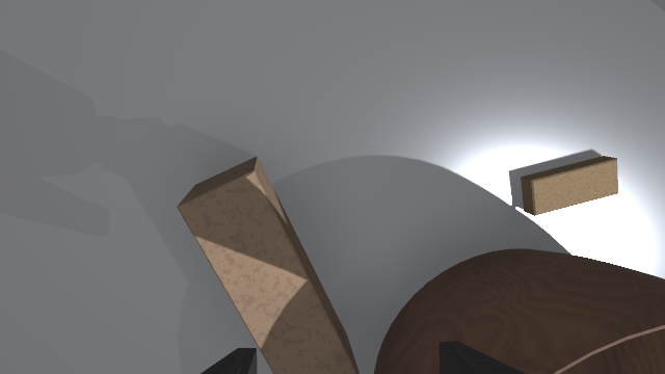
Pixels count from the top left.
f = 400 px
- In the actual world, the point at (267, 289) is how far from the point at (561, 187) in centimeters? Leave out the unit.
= 17.0
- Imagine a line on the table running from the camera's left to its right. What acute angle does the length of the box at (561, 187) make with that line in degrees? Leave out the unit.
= 12
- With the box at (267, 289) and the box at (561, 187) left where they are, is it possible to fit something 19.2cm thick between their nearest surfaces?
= No.
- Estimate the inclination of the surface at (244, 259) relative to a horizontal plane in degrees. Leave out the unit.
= 0
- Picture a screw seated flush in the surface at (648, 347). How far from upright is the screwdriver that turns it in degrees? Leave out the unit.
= 75
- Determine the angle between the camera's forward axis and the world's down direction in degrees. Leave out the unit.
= 15
